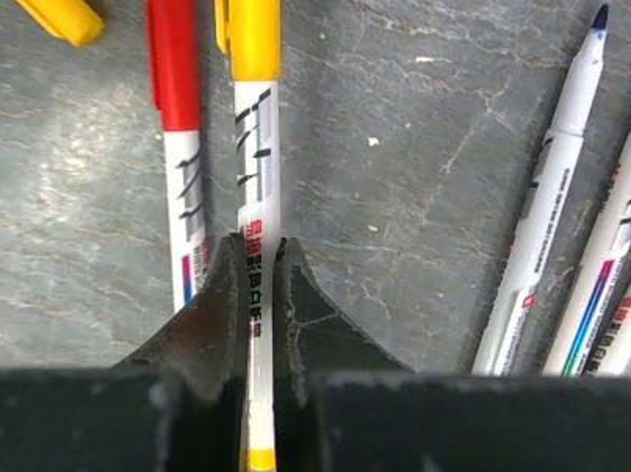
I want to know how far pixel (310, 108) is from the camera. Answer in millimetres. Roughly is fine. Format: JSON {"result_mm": 175}
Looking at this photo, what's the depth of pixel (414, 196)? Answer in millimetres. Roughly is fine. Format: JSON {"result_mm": 182}
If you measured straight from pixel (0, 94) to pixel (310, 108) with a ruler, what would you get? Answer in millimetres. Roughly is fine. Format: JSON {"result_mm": 93}
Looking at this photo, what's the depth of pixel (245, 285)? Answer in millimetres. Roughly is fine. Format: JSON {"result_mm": 112}
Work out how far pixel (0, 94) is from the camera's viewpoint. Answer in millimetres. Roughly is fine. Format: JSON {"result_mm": 173}
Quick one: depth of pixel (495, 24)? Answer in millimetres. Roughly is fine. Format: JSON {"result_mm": 171}
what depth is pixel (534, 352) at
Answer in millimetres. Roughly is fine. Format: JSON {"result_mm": 194}
